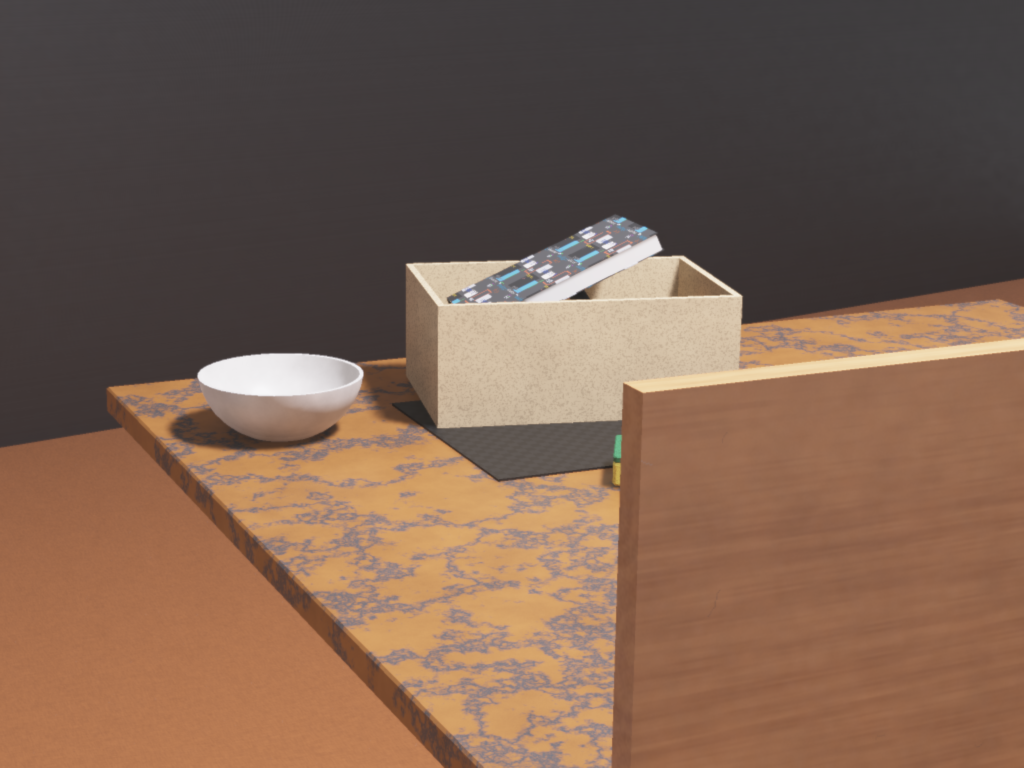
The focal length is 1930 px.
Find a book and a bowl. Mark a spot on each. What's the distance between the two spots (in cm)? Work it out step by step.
Book: pixel (567, 265), depth: about 191.2 cm
Bowl: pixel (280, 380), depth: about 189.9 cm
Difference across the image: about 30.5 cm
Depth difference = 191.2 - 189.9 = 1.3 cm
Distance = sqrt(difference across the image^2 + depth difference^2) = sqrt(30.5^2 + 1.3^2) = 30.5 cm
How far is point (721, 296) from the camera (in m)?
1.880
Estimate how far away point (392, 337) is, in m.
5.309
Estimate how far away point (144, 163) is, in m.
4.762
